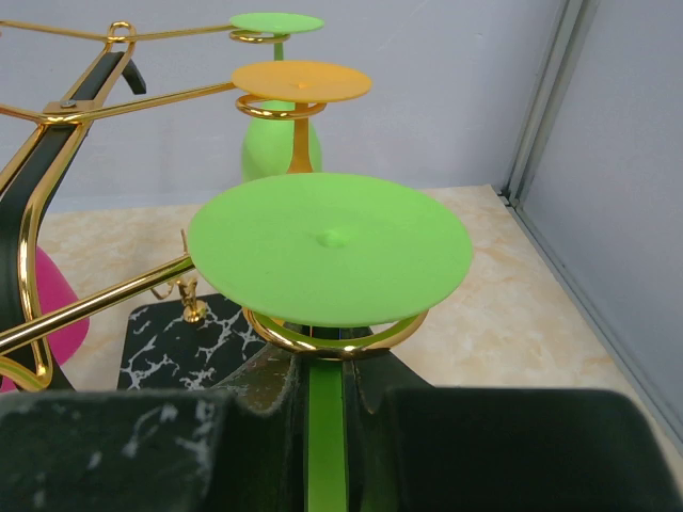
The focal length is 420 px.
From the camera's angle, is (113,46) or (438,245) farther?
(113,46)

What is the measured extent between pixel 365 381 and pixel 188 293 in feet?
1.234

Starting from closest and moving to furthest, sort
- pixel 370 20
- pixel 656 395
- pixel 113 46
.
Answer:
pixel 113 46
pixel 656 395
pixel 370 20

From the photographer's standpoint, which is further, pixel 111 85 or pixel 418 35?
pixel 418 35

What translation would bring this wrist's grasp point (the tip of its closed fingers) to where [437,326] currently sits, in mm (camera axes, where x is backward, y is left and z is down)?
(-310, -109, 54)

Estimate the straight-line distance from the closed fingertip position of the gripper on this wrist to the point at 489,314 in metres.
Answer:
0.369

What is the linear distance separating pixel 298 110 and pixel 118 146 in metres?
0.471

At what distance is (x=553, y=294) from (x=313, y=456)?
0.482 meters

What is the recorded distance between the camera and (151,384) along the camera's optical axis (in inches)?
15.01

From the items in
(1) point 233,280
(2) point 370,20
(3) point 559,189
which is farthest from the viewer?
(3) point 559,189

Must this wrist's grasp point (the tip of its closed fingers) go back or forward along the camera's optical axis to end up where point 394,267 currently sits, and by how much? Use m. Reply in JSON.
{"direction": "back", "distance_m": 0.042}

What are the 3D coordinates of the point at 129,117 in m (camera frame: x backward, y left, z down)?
(-0.562, 0.287, -0.192)

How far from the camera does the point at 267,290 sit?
0.097 metres

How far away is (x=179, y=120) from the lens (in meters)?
0.572

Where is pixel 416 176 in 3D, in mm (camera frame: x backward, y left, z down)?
(-677, -122, -134)

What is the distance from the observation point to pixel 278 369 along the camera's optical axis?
0.091 m

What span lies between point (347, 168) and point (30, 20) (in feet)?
1.402

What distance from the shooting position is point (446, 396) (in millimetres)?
35

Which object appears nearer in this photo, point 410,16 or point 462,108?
point 410,16

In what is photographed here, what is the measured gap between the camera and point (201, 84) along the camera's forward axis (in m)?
0.545

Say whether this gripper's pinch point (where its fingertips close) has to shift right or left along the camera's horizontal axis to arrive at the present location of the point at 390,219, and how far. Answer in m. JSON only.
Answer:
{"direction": "right", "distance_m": 0.018}

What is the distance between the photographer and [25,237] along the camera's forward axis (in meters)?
0.133

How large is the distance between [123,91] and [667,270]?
66.8 cm

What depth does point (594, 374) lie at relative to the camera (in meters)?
0.415

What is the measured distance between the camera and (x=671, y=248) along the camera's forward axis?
42.4cm

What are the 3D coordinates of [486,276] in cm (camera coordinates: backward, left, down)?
(-51.7, -17.9, 2.2)

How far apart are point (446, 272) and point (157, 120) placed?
574 mm
